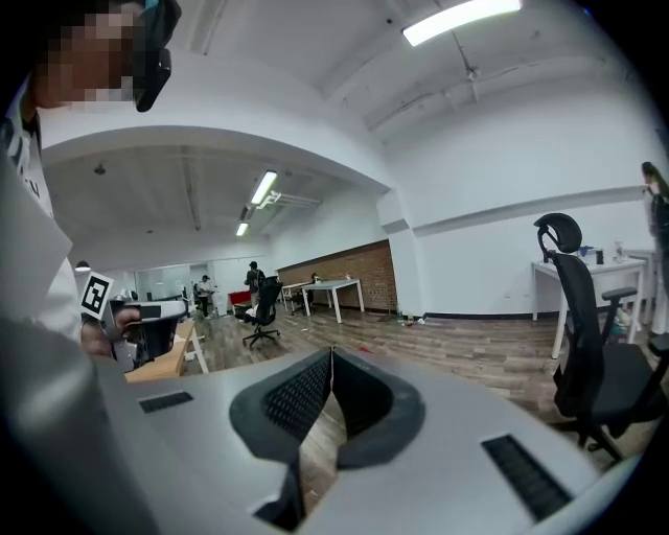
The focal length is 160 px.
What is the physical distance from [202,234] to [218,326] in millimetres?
3671

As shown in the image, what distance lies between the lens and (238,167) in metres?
2.576

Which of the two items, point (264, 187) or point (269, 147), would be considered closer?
point (269, 147)

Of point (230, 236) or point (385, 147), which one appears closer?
point (385, 147)

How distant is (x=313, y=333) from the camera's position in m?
2.592

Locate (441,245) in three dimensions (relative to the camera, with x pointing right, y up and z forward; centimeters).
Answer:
(161.7, 38.2, 207.4)

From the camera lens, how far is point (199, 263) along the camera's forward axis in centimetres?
483.7

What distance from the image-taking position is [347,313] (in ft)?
11.159

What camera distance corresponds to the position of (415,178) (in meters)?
2.078

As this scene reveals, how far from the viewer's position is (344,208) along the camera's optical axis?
3.327 metres

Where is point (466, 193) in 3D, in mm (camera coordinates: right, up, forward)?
(1772, 1022, 1605)

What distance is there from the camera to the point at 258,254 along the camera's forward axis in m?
6.150

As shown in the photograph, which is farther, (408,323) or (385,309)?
(385,309)

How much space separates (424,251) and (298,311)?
3.432 metres

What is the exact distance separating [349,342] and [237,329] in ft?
8.903

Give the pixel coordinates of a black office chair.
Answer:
(585, 346)

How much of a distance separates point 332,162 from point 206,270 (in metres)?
6.282

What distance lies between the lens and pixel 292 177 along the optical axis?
3.138 metres
